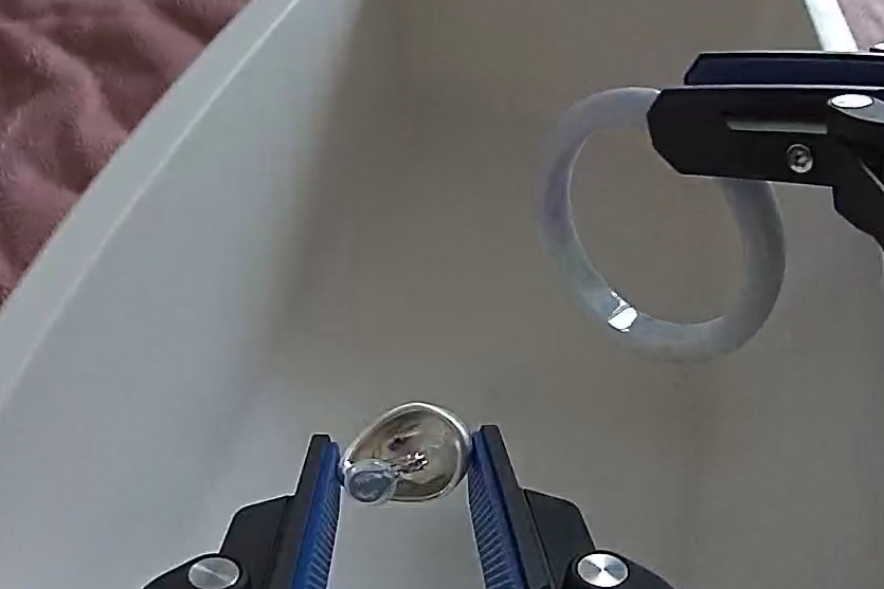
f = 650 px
The distance of the white rectangular box at pixel (219, 111) from the small silver earring at pixel (404, 467) is about 9.6 cm.
Of the pair the small silver earring and the white rectangular box, the one farther out is the white rectangular box.
The span of the small silver earring from edge to edge is 2.3 cm.
